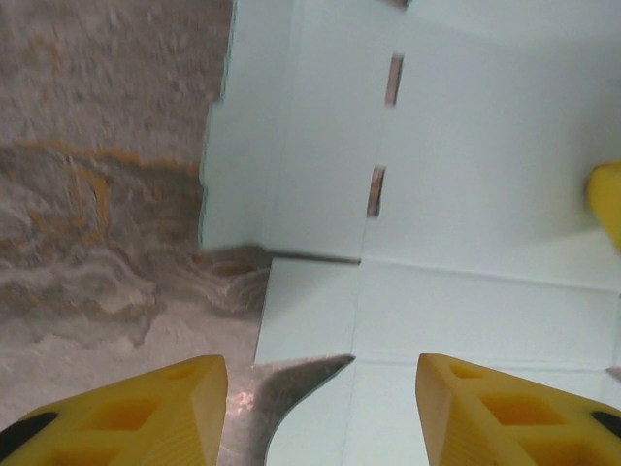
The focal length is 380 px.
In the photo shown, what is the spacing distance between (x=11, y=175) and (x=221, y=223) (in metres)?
0.067

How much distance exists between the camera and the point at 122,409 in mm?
71

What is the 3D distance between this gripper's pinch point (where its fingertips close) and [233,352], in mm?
62

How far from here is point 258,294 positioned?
0.477 ft

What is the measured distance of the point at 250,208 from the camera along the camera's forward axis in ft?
0.464

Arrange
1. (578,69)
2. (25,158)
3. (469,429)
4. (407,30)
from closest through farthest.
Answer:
1. (469,429)
2. (25,158)
3. (407,30)
4. (578,69)

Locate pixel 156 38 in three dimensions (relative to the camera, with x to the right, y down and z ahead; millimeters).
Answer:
(-54, -66, 128)

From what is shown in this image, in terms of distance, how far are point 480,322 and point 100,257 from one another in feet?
0.524

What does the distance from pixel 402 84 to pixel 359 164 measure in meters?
0.037

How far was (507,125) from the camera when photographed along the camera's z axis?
16.9 centimetres

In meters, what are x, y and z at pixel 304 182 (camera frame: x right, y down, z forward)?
(-0.004, -0.020, 0.146)

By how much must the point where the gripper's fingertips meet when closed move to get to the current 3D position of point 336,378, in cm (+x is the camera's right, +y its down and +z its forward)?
(0.7, 2.5, 6.4)

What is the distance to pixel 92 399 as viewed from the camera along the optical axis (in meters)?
0.069

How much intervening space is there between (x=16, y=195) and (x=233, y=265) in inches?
2.87

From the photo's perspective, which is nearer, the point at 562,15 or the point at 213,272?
the point at 213,272

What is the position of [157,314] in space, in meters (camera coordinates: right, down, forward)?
(-0.056, 0.029, 0.136)

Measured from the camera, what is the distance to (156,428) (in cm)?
6.0

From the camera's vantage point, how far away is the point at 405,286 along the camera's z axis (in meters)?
0.162

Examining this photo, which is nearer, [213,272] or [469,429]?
[469,429]

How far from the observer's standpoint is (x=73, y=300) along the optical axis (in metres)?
0.128

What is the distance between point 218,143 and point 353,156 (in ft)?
0.170

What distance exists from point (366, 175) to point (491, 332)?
0.096 metres

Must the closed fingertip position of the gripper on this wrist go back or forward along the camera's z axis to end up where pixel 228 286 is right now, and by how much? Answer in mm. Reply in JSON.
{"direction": "forward", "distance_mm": 49}

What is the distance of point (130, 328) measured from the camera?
0.438ft

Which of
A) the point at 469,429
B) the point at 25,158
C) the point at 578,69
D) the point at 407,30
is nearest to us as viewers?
the point at 469,429

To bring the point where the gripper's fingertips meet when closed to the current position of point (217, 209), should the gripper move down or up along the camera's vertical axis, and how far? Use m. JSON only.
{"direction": "up", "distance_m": 0.044}

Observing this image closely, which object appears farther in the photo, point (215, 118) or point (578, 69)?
point (578, 69)
